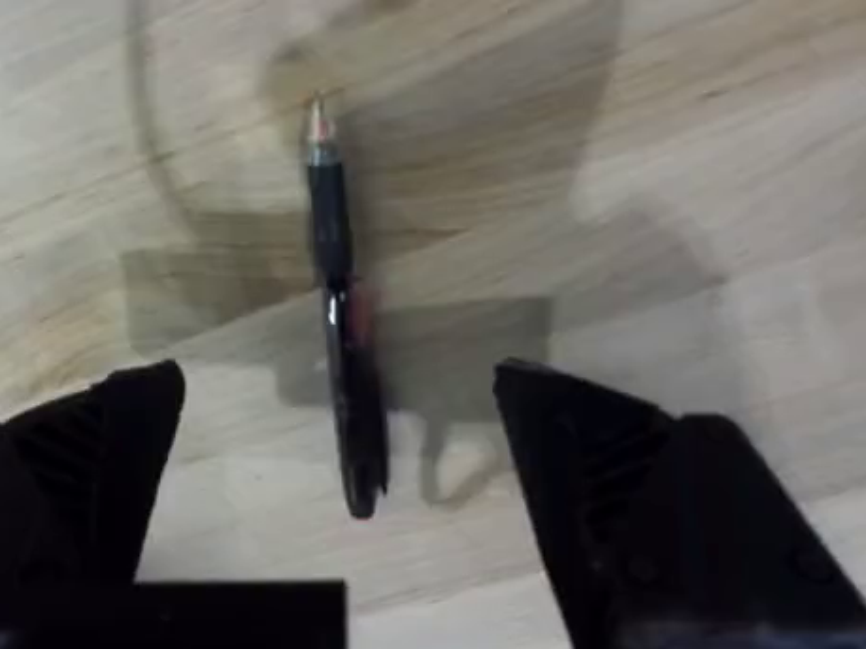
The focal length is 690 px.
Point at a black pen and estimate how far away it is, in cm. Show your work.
Position in the image: (344, 340)
Edges: (319, 98), (372, 514)
Span in the image = √((372 - 319)² + (514 - 98)²) = 419 px
Actual span ≈ 14.2 cm
Depth = focal length · actual span / span in the image = 690 · 14.2 / 419 = 23.4 cm
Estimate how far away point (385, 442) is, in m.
0.24
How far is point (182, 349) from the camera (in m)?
0.24
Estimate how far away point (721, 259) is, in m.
0.20
